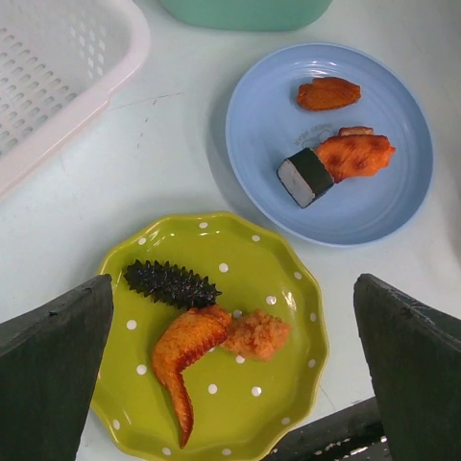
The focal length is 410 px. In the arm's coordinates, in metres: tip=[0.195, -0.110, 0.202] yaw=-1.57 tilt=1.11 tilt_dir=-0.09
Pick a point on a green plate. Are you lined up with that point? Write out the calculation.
Green plate: pixel (215, 244)
Spot straight below the gripper: (198, 307)
Offset right in the image ≈ 0.015 m
Offset up in the image ≈ 0.053 m
Image right, in the arm's axes = (cos(yaw), sin(yaw)) = (cos(-1.57), sin(-1.57)) = (0.001, -1.000)
Image up, in the arm's axes = (-sin(yaw), cos(yaw)) = (1.000, 0.001)
Move = offset right × image right + offset up × image up = 0.015 × (0.001, -1.000) + 0.053 × (1.000, 0.001) = (0.053, -0.015) m
Target = tip + move = (0.195, -0.110) + (0.053, -0.015) = (0.248, -0.125) m
Distance to move = √(0.053² + (-0.015)²) = 0.055 m
Lined up (within 0.02 m)? 0.055 ≥ 0.02, so no
